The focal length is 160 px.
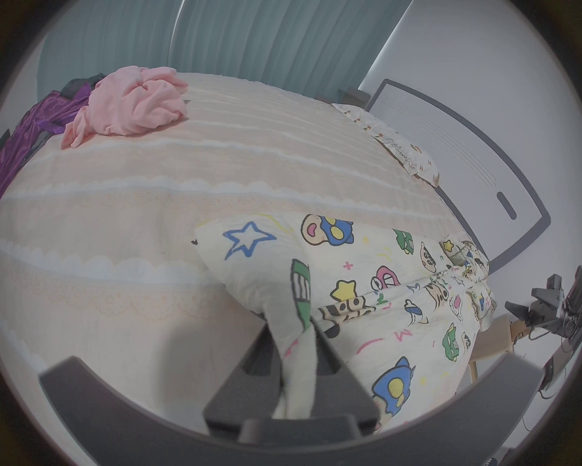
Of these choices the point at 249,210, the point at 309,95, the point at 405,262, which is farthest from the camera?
the point at 309,95

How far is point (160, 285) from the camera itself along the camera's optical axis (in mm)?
71

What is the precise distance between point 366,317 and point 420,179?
79.7 centimetres

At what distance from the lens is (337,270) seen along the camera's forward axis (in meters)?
0.109

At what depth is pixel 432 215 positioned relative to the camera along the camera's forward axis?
0.335 metres

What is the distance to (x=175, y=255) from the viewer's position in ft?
0.274

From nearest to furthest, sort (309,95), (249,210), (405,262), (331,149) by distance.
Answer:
(249,210) → (405,262) → (331,149) → (309,95)

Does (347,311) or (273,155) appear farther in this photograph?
(273,155)

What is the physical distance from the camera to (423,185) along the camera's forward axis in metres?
0.531

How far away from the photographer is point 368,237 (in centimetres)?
14.8

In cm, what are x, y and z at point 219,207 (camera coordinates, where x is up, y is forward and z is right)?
(2.0, 11.6, -5.5)

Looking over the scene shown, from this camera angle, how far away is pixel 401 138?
0.565 m

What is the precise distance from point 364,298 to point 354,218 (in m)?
0.101

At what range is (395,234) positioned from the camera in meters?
0.173

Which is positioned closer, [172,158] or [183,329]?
[183,329]

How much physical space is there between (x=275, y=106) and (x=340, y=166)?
0.309 metres

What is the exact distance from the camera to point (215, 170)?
5.41 inches

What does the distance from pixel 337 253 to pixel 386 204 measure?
178 mm

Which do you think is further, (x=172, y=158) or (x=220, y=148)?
(x=220, y=148)

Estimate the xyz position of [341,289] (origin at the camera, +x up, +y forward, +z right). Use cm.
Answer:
(-3.8, 10.1, 3.5)

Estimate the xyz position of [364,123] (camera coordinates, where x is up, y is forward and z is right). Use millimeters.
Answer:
(605, 706, 410)

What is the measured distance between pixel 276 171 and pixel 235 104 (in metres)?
0.282

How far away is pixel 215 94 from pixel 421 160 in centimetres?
80.8
